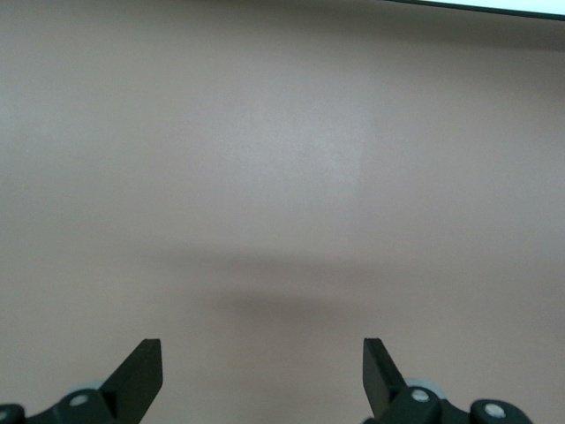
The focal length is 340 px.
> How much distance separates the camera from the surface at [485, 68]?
approx. 552 mm
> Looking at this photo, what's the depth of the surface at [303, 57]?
approx. 557 mm
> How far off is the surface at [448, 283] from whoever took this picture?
approx. 587 mm
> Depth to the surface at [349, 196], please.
approx. 576 mm
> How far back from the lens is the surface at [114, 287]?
approx. 600 mm
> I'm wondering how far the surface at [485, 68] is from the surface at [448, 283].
approx. 360 mm
